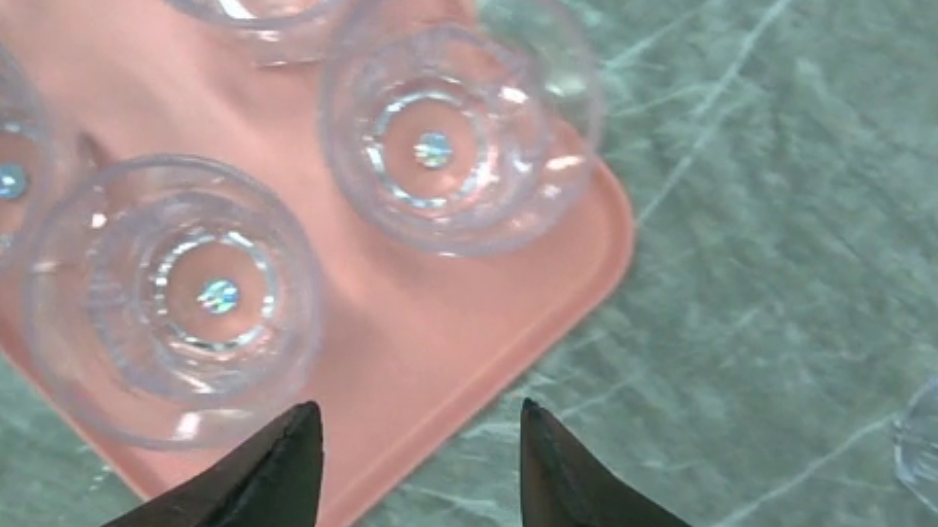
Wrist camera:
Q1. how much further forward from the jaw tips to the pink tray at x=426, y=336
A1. Approx. 12.4 cm.

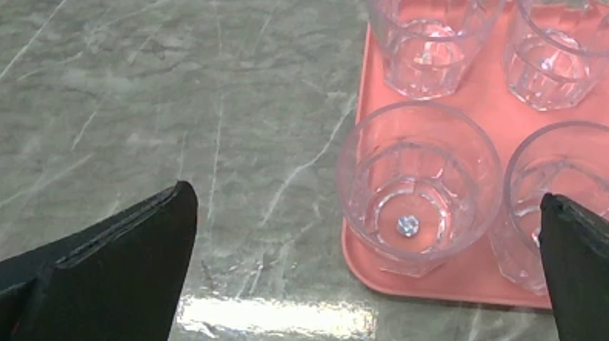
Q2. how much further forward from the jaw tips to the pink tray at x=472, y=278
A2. Approx. 8.5 cm.

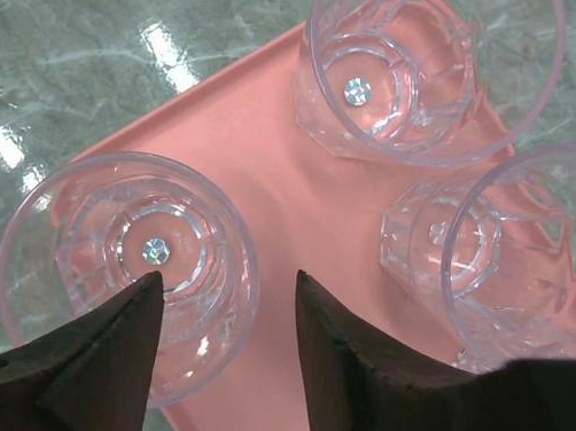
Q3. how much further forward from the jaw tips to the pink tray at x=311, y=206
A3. Approx. 7.8 cm.

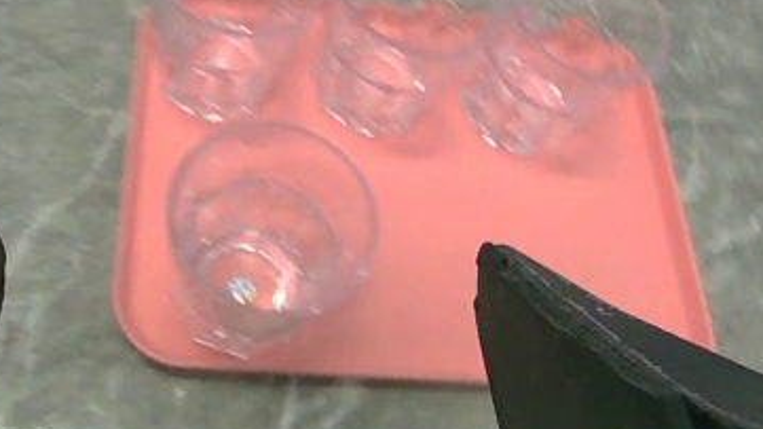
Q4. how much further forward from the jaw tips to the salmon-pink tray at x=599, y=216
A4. Approx. 18.9 cm.

